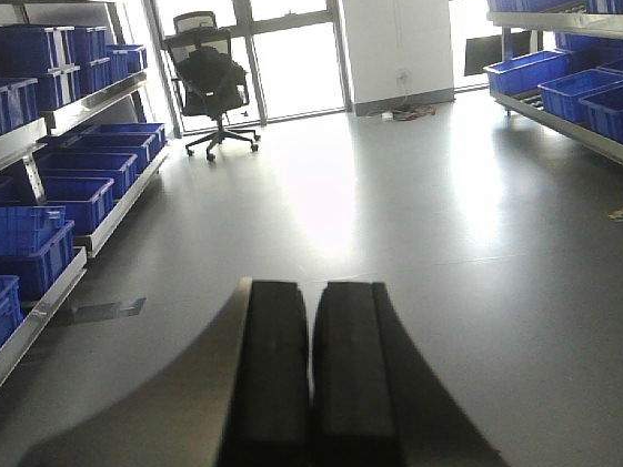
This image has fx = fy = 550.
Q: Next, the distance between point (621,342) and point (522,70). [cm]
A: ~264.5 cm
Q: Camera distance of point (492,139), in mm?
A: ~3618 mm
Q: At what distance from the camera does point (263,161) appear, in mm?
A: ~4014 mm
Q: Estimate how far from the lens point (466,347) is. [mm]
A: ~1664 mm
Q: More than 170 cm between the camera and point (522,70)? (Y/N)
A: Y
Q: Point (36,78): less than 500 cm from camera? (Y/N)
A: Y
